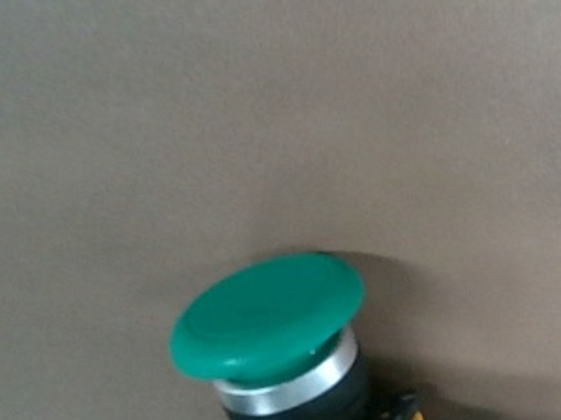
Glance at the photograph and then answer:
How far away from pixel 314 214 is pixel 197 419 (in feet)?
0.20

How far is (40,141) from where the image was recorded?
162 millimetres

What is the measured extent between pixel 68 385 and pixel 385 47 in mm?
110

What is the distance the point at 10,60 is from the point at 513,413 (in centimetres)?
13.1

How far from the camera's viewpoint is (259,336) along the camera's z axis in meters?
0.14

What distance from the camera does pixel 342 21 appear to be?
139 millimetres

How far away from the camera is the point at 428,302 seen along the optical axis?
6.12 inches

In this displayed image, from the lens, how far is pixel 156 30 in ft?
0.49

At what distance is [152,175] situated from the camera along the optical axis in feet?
0.52

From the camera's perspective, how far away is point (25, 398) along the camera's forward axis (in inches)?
7.34

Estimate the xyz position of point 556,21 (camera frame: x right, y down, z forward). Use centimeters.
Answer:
(5.2, -3.6, 13.0)

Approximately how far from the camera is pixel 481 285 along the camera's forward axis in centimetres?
15.1

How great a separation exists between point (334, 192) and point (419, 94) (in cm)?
2.7

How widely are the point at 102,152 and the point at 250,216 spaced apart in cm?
3.3

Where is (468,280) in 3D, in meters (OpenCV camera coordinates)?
(0.040, 0.015, 0.151)

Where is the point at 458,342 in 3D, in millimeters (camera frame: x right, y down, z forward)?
(39, 29, 157)

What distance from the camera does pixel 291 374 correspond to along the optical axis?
0.14m

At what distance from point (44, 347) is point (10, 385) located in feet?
0.05
